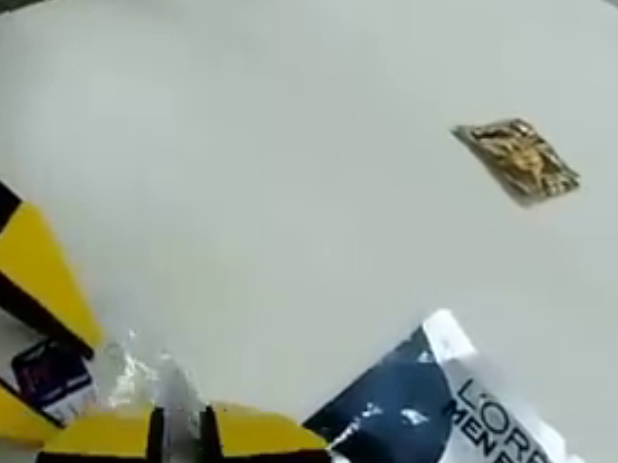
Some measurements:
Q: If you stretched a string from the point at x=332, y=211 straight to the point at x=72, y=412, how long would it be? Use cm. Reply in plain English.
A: The straight-line distance between the point at x=332, y=211 and the point at x=72, y=412 is 12.6 centimeters.
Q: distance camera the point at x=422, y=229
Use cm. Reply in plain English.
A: The photo places the point at x=422, y=229 at a depth of 19.8 centimeters.
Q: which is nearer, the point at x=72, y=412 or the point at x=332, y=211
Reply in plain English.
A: In the depth comparison of the point at x=72, y=412 and the point at x=332, y=211, the closer one is the point at x=72, y=412.
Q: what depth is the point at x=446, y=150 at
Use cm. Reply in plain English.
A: The depth of the point at x=446, y=150 is 24.4 centimeters.
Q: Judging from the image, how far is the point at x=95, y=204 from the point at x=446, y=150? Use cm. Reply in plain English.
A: The 3D distance between the point at x=95, y=204 and the point at x=446, y=150 comes to 17.7 centimeters.
